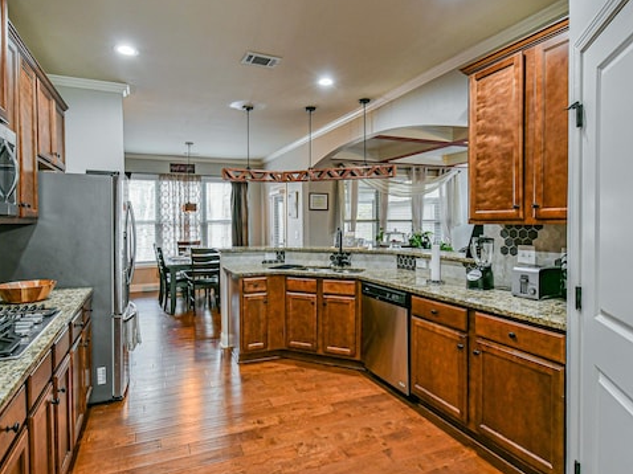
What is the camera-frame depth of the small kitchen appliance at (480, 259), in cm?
272.7
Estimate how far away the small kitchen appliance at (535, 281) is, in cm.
227.9
